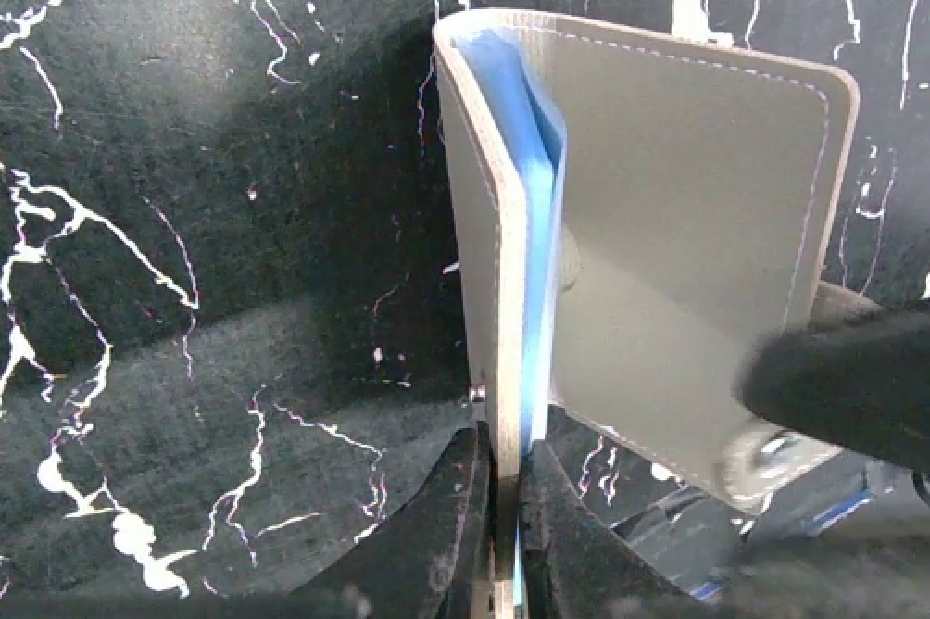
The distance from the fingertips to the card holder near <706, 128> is 6.6 centimetres.
